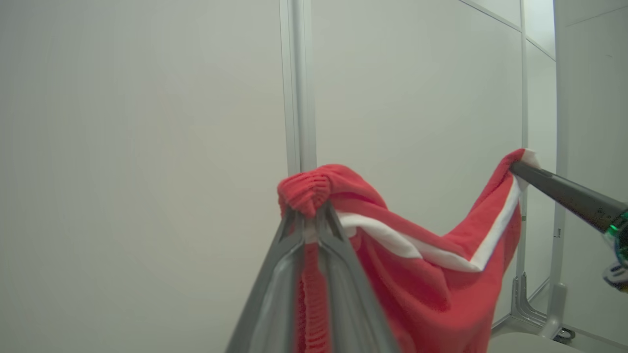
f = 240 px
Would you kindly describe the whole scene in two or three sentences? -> A gripper in the foreground pinches a piece of red cloth with a white stripe, while another dark gripper arm holds the cloth at the right. Behind them are plain white panels joined by upright metal strips.
What depth does the camera see the metal post at pixel (300, 98) at? Measure in centimeters. Answer in a sentence. -> From where the picture was taken, the metal post at pixel (300, 98) is about 49.4 centimeters away.
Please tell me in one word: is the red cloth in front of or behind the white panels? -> Front
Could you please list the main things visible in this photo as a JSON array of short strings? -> ["red fabric with white stripe", "gripper in the foreground", "second gripper arm", "white wall panels", "metal posts between panels"]
